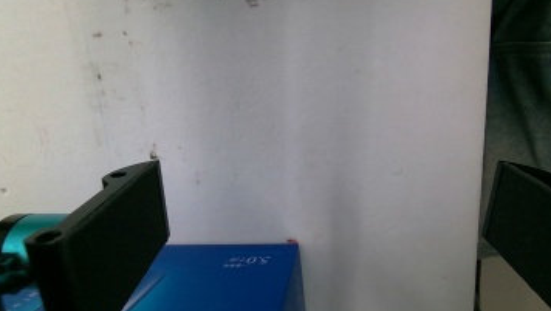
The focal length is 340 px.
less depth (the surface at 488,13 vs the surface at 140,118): surface at 488,13
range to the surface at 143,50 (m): 0.270
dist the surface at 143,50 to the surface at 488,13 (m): 0.253
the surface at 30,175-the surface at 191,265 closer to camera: surface at 191,265
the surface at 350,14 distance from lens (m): 0.238
